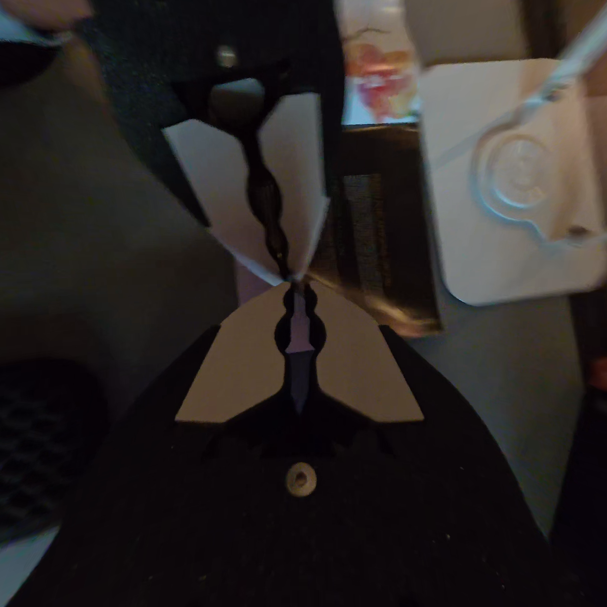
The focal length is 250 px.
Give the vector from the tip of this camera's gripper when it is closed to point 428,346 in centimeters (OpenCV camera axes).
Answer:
(11.4, 4.9, 8.6)

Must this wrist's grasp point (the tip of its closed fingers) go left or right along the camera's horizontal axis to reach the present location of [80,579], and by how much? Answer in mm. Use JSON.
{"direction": "left", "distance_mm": 32}

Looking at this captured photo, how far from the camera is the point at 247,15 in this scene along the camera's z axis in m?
0.09

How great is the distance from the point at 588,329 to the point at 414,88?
0.917 feet

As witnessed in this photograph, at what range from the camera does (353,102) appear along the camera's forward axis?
0.742 feet

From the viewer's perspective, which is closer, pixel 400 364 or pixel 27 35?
pixel 400 364

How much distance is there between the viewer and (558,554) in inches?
8.76

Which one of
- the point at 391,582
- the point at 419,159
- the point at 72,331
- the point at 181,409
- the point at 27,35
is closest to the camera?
the point at 391,582

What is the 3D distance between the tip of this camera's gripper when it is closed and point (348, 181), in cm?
13.6

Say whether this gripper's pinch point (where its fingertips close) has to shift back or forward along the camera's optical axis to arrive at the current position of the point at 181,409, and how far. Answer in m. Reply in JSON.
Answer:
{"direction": "back", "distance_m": 0.078}

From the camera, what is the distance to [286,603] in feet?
0.12

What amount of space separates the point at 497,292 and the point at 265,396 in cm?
25.4

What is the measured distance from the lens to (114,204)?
0.21 m

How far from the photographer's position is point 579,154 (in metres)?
0.24

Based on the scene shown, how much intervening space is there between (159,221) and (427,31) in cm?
30.1

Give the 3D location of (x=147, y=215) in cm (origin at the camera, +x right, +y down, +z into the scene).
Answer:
(-12.8, -7.2, 21.0)

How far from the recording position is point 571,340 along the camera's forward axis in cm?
24.2

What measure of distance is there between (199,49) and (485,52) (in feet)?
0.99

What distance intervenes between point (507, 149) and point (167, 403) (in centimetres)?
32.0

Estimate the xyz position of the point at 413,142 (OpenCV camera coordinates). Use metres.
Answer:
(0.101, -0.147, 0.233)

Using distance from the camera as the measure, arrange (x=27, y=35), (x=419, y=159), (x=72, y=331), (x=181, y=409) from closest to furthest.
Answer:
(x=181, y=409), (x=27, y=35), (x=72, y=331), (x=419, y=159)

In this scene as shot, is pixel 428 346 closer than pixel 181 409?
No

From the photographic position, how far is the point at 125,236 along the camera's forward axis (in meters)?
0.21

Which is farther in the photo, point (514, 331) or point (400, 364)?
point (514, 331)

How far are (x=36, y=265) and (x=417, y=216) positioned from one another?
1.047 ft

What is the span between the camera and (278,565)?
40 mm

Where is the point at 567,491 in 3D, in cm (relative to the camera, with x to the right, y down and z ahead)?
(23.8, 17.0, 23.0)
